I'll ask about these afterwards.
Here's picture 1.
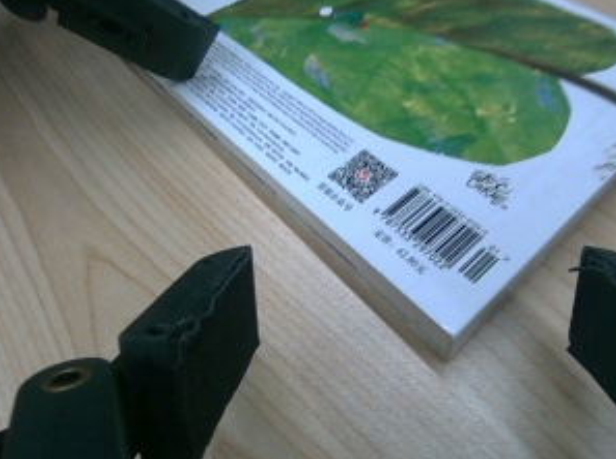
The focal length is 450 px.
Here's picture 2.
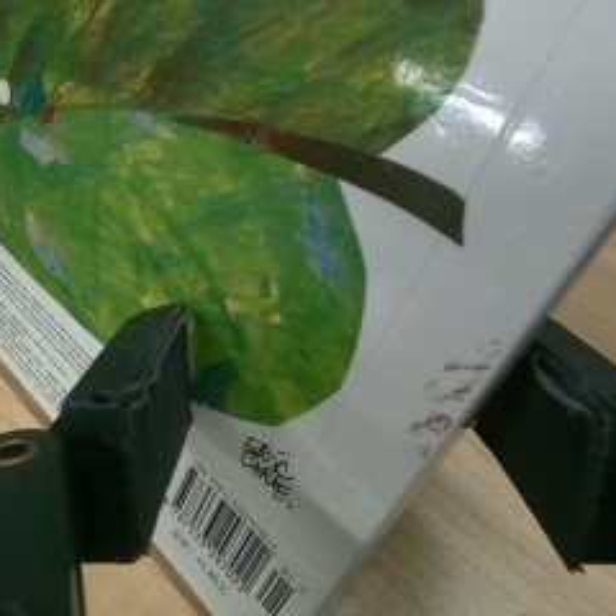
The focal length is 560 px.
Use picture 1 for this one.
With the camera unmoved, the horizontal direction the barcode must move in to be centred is left.
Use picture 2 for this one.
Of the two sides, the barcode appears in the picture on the left.
